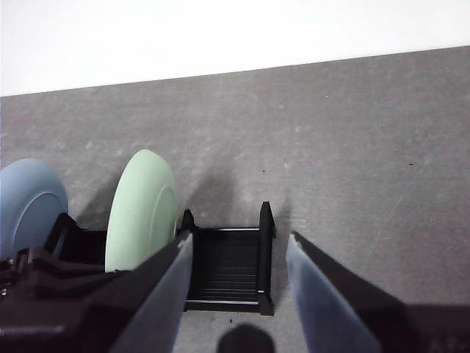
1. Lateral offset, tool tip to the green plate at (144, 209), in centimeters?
left by 10.0 cm
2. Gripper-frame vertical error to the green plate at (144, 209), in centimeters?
down by 8.4 cm
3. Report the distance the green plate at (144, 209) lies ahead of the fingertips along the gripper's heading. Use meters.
0.202 m
